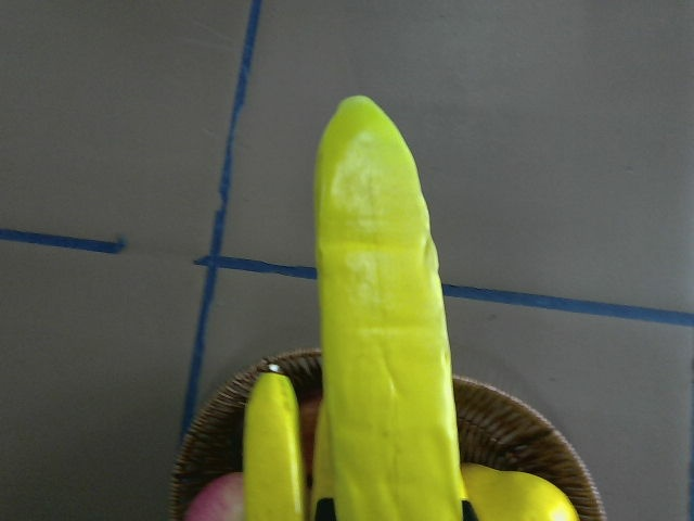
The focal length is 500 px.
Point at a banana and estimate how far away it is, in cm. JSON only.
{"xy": [273, 464], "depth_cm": 31.3}
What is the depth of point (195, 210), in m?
0.453
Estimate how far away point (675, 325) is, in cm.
39.0
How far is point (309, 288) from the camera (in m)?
0.430
